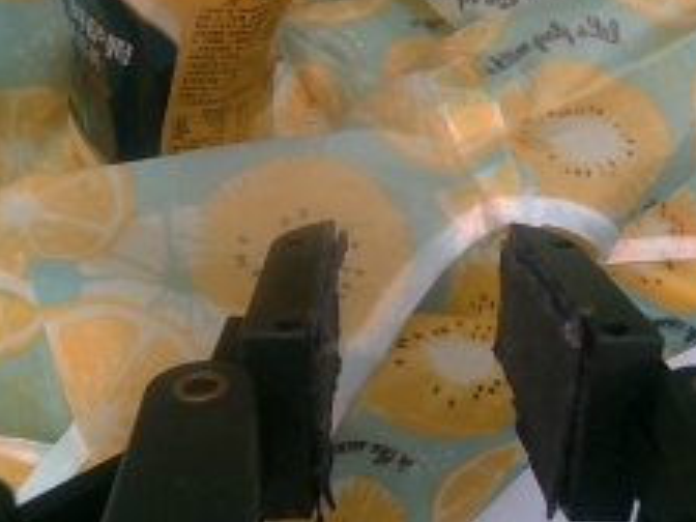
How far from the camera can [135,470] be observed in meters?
0.059

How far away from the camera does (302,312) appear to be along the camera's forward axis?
79mm

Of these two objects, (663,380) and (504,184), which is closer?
(663,380)

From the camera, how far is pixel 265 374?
0.249 feet

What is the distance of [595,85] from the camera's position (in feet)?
0.570

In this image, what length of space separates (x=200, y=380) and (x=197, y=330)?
0.064m

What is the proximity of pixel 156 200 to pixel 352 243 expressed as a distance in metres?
0.046

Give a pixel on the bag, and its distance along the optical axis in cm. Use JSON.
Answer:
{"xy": [567, 113], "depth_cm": 17.1}

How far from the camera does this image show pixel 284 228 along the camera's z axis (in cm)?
15.2

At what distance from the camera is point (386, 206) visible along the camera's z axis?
155mm

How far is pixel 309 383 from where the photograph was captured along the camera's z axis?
7.6 cm

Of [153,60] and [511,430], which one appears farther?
[511,430]

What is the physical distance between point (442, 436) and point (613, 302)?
8.7cm

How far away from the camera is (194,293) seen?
13.8 cm

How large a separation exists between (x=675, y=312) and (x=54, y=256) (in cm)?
15.8

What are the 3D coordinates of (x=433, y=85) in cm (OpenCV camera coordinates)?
(2.2, -4.5, 17.1)

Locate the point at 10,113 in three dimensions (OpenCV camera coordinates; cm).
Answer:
(-9.7, -4.3, 19.4)
